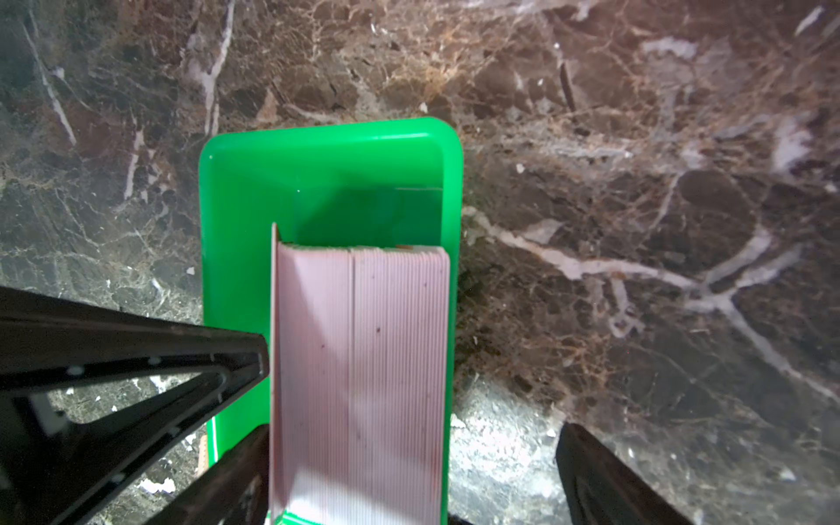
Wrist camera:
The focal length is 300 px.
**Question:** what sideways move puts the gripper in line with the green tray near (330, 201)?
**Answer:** About 40 millimeters to the left.

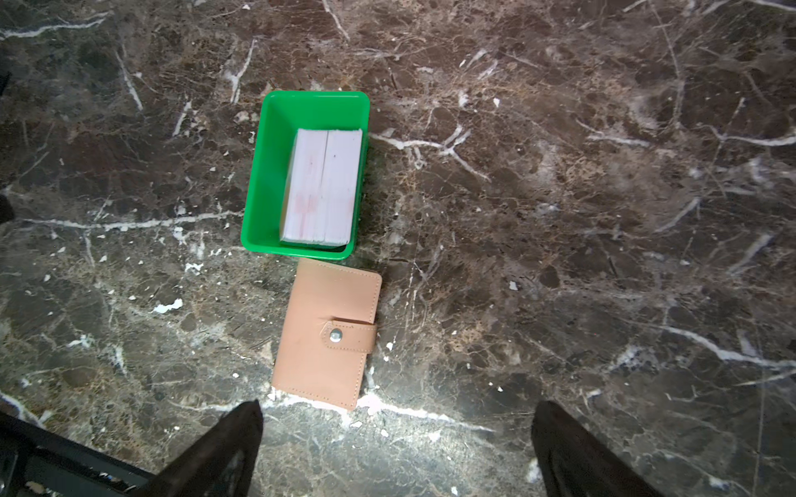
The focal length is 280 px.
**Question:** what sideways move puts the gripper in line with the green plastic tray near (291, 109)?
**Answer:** About 93 millimeters to the left.

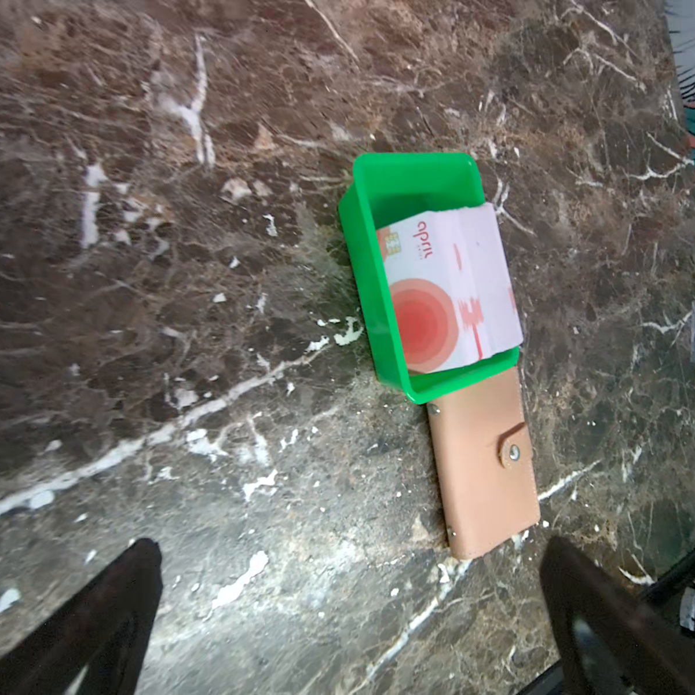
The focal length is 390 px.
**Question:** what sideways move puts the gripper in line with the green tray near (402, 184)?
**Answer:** About 35 millimeters to the right.

